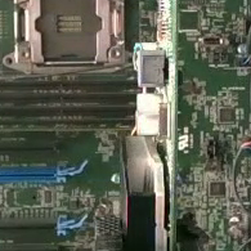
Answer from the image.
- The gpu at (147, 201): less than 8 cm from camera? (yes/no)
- no
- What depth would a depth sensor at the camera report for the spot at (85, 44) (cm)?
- about 38.6 cm
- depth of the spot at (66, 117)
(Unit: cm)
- about 39.3 cm
